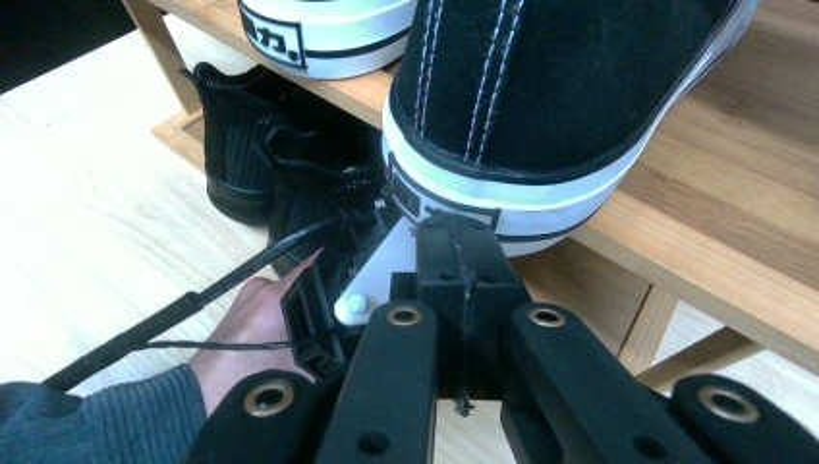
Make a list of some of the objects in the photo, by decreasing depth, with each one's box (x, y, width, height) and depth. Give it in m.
- black knit shoe: [184, 62, 117, 162], 0.271 m
- black knit shoe: [263, 114, 121, 161], 0.230 m
- black and white sneaker: [240, 0, 177, 79], 0.148 m

